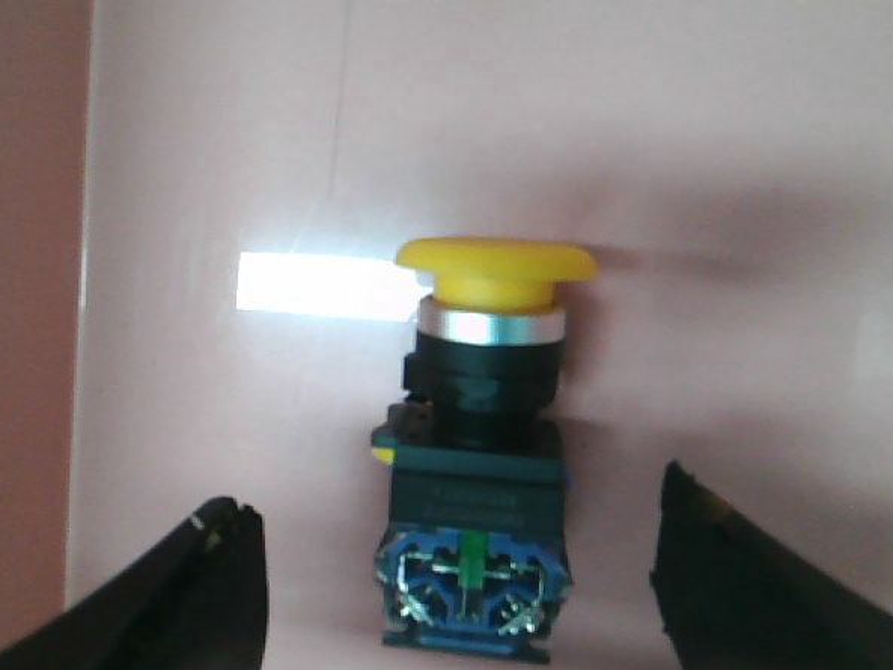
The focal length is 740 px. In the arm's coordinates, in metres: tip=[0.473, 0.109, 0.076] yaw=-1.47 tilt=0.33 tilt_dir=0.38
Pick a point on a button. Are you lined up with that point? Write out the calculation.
Button: pixel (479, 452)
Going straight down, the gripper lands at: (469, 514)
Offset right in the picture ≈ 0.002 m
Offset up in the picture ≈ 0.011 m
Picture right, in the arm's axes = (cos(yaw), sin(yaw)) = (cos(-1.47), sin(-1.47)) = (0.101, -0.995)
Picture up, in the arm's axes = (-sin(yaw), cos(yaw)) = (0.995, 0.101)
Move = offset right × picture right + offset up × picture up = 0.002 × (0.101, -0.995) + 0.011 × (0.995, 0.101) = (0.011, -0.001) m
Goal = tip + move = (0.473, 0.109) + (0.011, -0.001) = (0.484, 0.108) m
Distance to move = √(0.011² + (-0.001)²) = 0.011 m
Lined up (within 0.02 m)? 0.011 < 0.02, so yes
